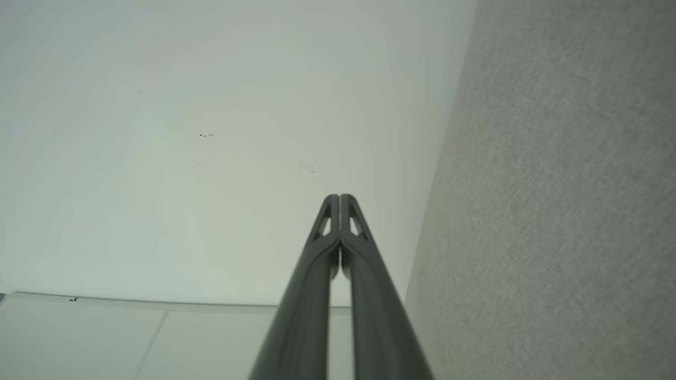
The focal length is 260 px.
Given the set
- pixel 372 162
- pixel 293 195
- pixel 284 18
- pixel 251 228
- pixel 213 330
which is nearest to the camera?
pixel 284 18

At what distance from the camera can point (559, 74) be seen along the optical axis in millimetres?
163

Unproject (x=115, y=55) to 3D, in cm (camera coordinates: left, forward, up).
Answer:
(46.6, 52.1, 27.7)

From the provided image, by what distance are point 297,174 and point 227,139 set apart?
0.619ft

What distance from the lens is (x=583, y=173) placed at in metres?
0.146

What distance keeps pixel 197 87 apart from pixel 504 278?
0.634 metres

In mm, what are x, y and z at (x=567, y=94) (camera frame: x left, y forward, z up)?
(-146, 156, 59)

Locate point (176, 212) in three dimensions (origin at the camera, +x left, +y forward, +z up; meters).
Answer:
(0.483, 0.769, -0.079)

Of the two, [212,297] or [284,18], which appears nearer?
[284,18]

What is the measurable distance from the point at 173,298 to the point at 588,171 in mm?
1309

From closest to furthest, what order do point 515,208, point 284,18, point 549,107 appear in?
point 549,107 < point 515,208 < point 284,18

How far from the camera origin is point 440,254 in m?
0.372

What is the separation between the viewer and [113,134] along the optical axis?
62.8 cm

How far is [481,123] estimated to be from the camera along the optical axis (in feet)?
0.858

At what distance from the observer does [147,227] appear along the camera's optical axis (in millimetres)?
814

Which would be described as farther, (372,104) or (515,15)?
(372,104)

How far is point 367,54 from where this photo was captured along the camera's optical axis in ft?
1.622

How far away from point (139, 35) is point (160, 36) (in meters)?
0.043

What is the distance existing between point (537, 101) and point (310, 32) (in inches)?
16.65

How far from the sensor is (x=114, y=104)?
22.95 inches

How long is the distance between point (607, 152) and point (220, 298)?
3.885 feet

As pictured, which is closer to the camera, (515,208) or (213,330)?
(515,208)

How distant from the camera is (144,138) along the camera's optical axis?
63.1 centimetres
